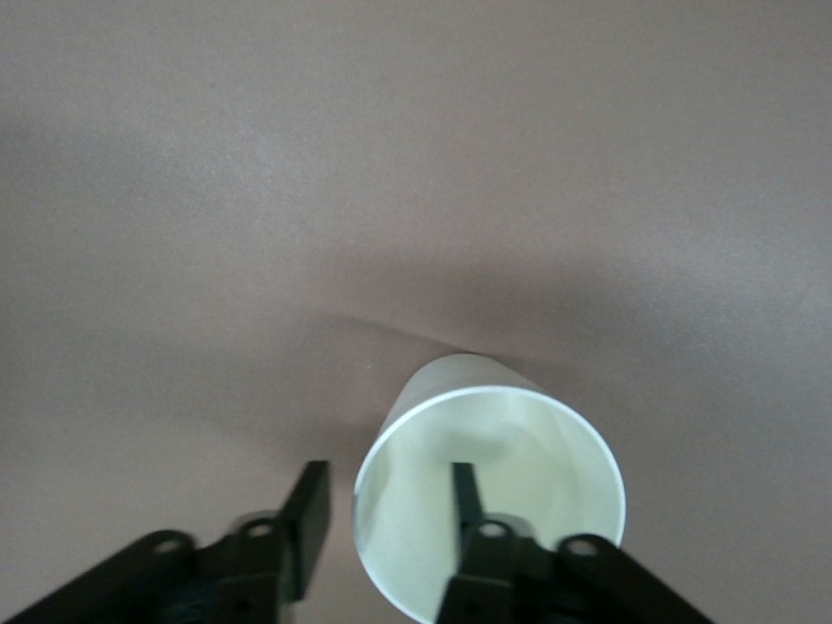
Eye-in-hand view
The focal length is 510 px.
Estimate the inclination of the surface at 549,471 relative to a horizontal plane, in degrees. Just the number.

87

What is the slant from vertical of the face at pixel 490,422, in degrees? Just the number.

87

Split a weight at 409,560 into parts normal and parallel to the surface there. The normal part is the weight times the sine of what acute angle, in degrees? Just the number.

4

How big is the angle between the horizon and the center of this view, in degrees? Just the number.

81

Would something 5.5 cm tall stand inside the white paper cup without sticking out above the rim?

yes

